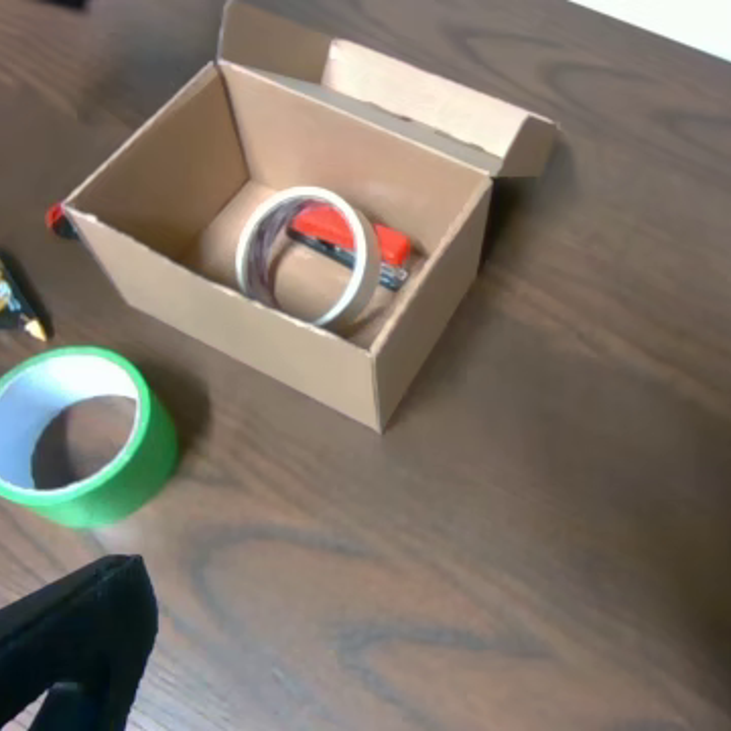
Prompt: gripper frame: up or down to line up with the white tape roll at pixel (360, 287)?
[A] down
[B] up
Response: [A]

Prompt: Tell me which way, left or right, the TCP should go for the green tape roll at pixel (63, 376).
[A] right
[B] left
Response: [B]

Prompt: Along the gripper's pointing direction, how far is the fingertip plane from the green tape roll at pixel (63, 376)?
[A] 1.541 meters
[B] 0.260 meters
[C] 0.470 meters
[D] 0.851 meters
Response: [B]

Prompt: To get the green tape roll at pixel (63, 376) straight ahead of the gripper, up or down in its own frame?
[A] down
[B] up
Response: [A]

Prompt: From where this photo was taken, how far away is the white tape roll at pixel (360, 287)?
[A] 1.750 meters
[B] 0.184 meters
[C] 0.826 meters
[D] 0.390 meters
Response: [D]

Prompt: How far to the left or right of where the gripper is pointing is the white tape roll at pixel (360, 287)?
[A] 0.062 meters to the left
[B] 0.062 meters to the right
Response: [A]

